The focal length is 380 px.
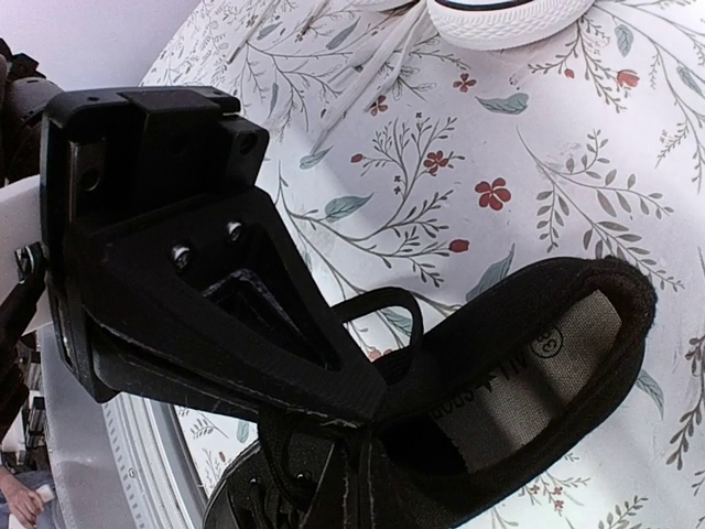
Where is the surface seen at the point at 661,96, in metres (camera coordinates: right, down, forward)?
(0.143, -0.077, 0.122)

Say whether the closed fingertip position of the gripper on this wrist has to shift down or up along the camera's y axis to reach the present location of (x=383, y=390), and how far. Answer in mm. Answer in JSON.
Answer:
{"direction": "up", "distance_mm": 18}

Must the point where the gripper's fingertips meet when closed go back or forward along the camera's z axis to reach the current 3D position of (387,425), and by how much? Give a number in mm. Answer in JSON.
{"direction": "forward", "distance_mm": 20}

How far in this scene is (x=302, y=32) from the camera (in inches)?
10.79

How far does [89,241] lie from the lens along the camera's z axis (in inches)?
2.75

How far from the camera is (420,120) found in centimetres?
19.4

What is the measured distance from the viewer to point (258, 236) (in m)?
0.111

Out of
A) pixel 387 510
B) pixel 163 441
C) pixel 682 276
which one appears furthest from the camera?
pixel 163 441

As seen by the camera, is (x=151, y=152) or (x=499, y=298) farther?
(x=499, y=298)

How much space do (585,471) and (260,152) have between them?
0.172 metres

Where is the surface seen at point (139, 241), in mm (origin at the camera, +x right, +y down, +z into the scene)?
(-50, -5, 77)

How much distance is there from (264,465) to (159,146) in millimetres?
153

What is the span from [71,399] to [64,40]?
586 mm

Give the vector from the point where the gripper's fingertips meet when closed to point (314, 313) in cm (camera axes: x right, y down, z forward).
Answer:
(-1.2, -3.8, 0.9)

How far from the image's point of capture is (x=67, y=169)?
7.0 centimetres

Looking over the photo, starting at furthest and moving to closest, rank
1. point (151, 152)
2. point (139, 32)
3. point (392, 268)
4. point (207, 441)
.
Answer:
point (139, 32) → point (207, 441) → point (392, 268) → point (151, 152)

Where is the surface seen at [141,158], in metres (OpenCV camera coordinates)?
(-0.053, -0.026, 0.081)

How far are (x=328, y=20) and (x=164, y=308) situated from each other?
0.277m

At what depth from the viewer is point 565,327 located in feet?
0.390

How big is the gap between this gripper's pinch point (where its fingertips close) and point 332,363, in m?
0.027

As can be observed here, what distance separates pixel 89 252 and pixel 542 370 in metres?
0.143

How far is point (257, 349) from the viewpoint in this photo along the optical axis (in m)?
0.083

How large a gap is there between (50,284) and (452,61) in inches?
8.53

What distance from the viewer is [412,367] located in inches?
5.09

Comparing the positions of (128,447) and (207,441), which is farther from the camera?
(128,447)

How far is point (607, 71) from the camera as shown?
13.8 cm

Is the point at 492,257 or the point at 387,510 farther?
the point at 492,257
